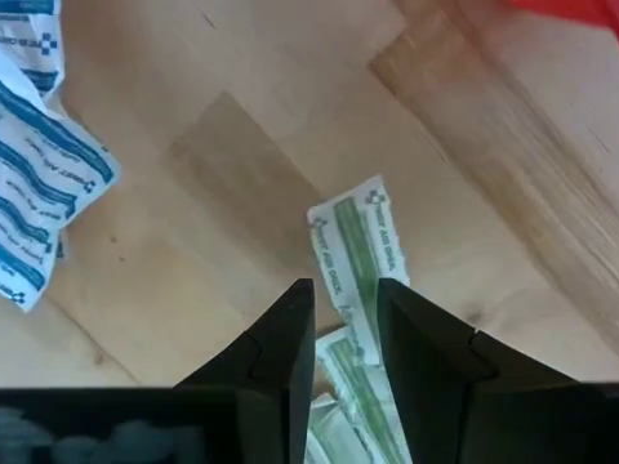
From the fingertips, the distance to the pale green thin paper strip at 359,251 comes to 15 millimeters.
